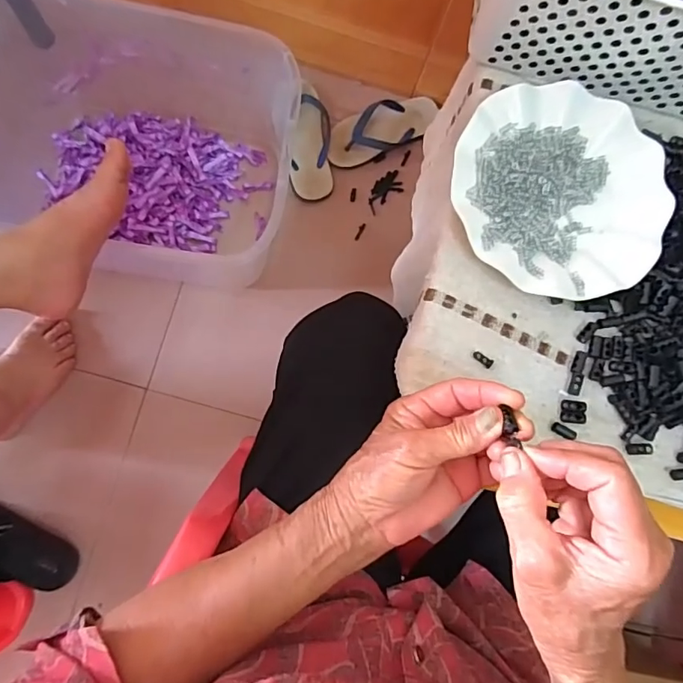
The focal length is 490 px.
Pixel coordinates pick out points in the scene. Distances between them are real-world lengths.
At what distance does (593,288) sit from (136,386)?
729mm

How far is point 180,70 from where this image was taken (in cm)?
93.9

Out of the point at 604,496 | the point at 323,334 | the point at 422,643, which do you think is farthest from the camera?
the point at 323,334

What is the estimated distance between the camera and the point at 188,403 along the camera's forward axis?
2.856 feet

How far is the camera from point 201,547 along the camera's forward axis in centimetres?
38.6

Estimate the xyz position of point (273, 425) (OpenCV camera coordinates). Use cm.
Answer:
(-7.1, 8.7, 50.3)

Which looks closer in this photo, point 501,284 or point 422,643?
point 422,643

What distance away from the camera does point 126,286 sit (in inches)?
33.29

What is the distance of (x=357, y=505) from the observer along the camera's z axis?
30.9cm

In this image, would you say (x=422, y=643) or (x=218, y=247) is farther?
(x=218, y=247)

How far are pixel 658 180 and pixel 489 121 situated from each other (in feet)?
0.51

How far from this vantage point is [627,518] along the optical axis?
0.25 m

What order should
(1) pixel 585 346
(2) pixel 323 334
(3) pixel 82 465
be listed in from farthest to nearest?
(3) pixel 82 465 → (2) pixel 323 334 → (1) pixel 585 346

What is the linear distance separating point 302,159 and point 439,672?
0.81 m

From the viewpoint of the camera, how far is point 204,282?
0.87 metres

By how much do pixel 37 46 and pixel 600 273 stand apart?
0.98m

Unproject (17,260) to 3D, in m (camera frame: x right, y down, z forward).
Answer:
(-0.333, -0.083, 0.498)

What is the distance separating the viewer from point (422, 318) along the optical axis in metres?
0.40

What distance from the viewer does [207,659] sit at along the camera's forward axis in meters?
0.30

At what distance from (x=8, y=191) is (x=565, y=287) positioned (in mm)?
977

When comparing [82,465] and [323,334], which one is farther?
[82,465]

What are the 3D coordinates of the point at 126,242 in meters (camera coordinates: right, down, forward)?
(-0.368, -0.169, 0.832)

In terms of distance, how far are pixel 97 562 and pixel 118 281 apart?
467mm
